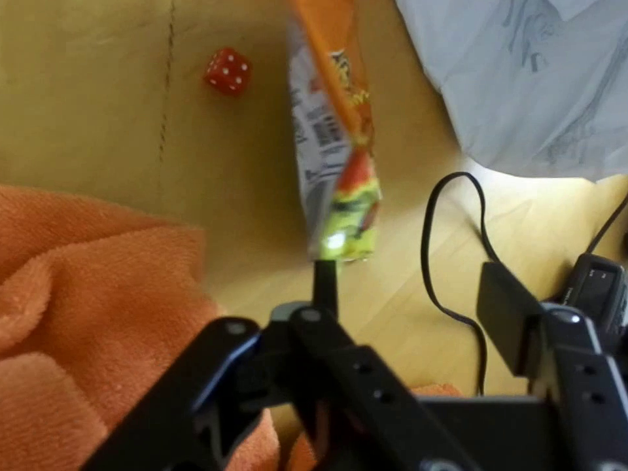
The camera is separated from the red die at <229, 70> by 22 cm.
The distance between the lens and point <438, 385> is 33 cm.
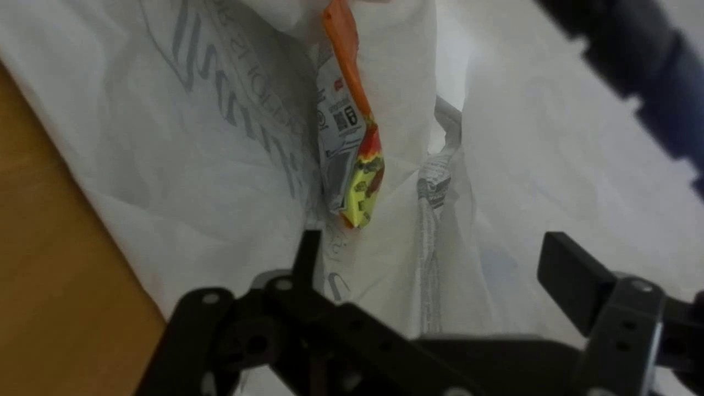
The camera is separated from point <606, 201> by 20 cm.
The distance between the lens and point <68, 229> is 12 cm.
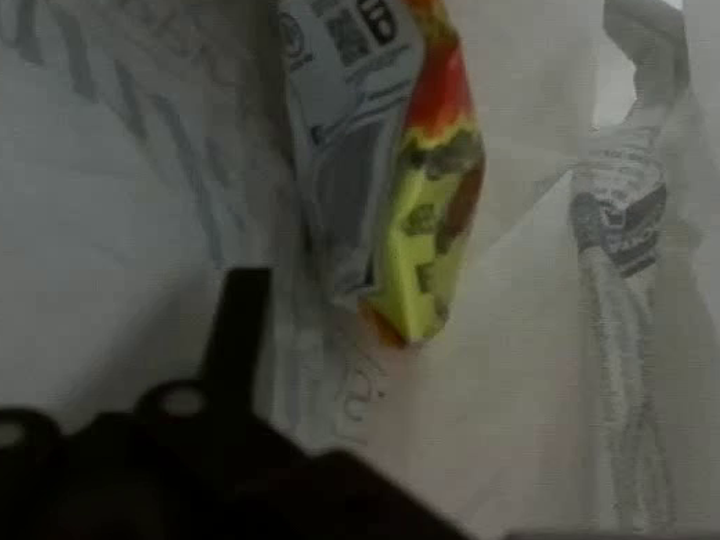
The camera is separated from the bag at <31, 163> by 15 cm.
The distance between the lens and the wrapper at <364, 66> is 19 cm.
